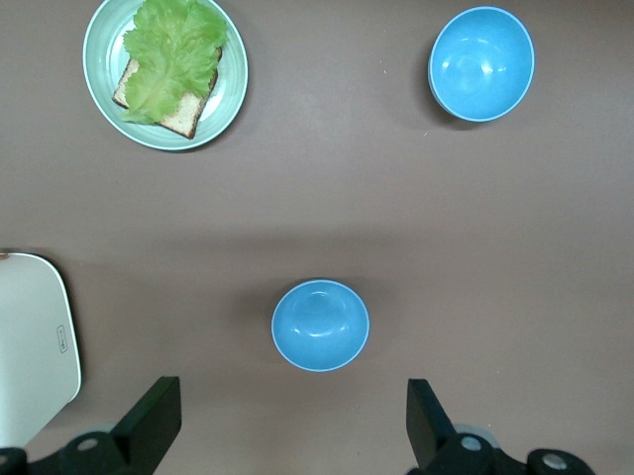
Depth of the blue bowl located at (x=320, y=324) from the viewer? approximately 22.7 inches
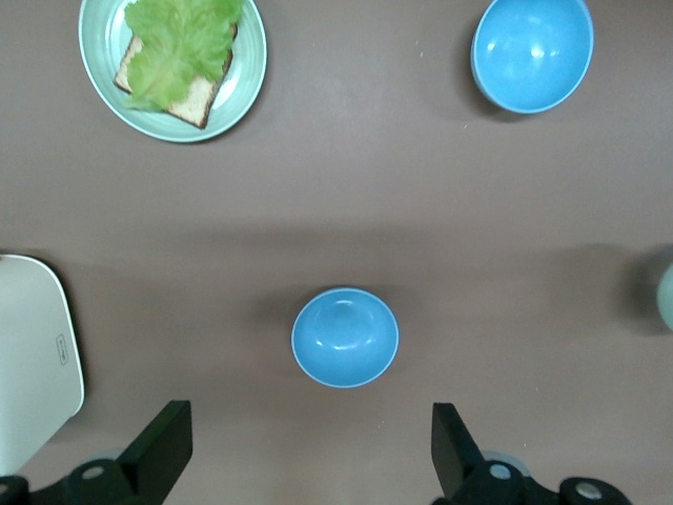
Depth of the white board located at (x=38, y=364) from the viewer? approximately 18.1 inches
